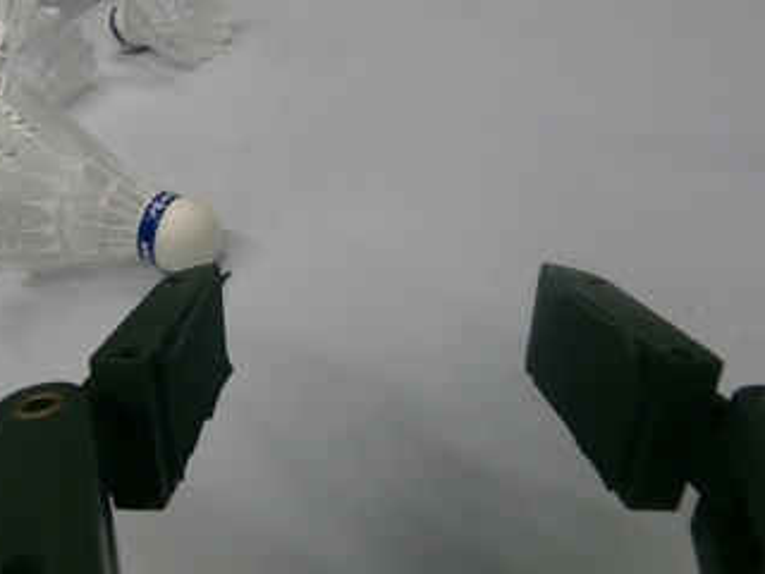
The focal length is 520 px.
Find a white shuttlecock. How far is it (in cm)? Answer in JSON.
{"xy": [173, 27], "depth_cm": 31.3}
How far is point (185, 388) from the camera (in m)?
0.08
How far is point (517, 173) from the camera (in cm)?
18.8
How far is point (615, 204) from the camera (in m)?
0.17
